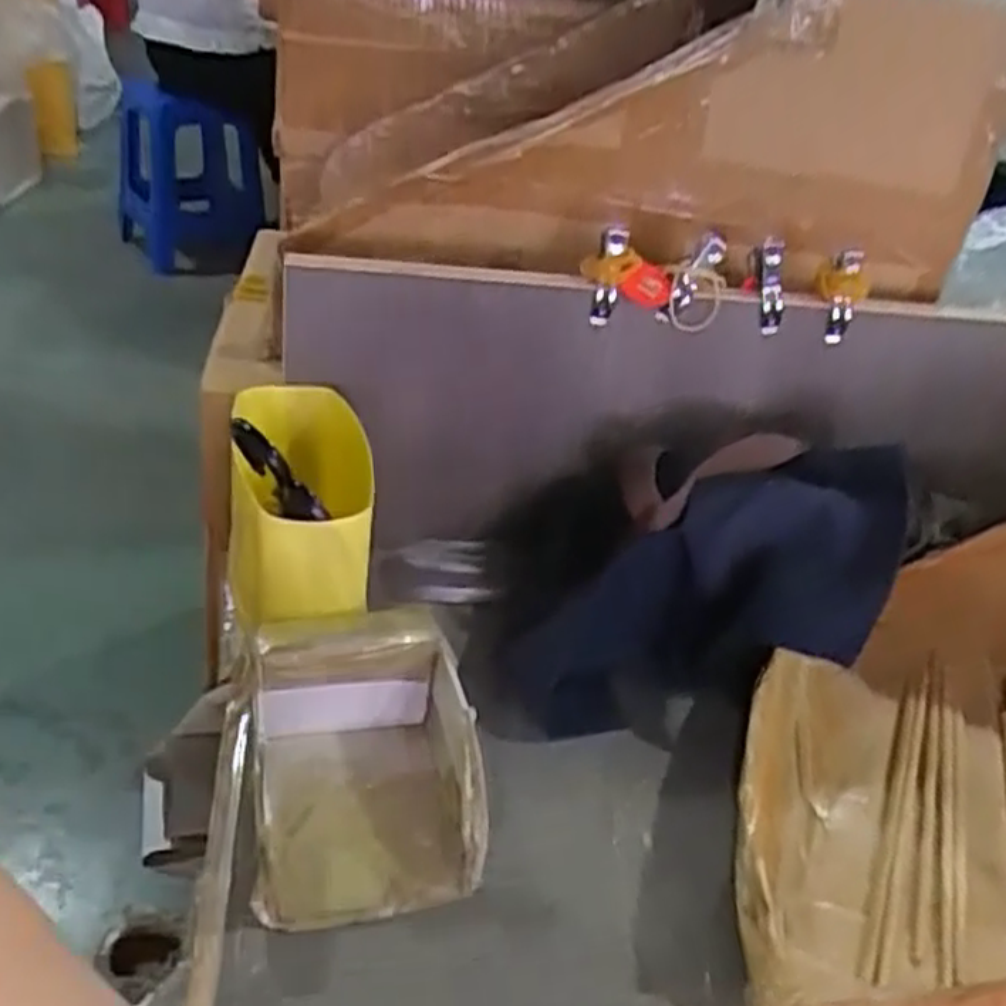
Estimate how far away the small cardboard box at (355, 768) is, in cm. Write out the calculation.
Edge pixels: (369, 612), (369, 920)
Real size ~ 15.0 cm
Apparent size = 920 - 612 = 308 px
Focal length ~ 1000 px
Distance from the camera = focal length * real size / apparent size = 1000 * 15.0 / 308 = 48.7 cm
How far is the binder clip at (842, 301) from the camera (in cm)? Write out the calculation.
Edge pixels: (833, 258), (841, 341)
Real size ~ 5.3 cm
Apparent size = sqrt((841 - 833)**2 + (341 - 258)**2) = 83 px
Distance from the camera = focal length * real size / apparent size = 1000 * 5.3 / 83 = 63.9 cm
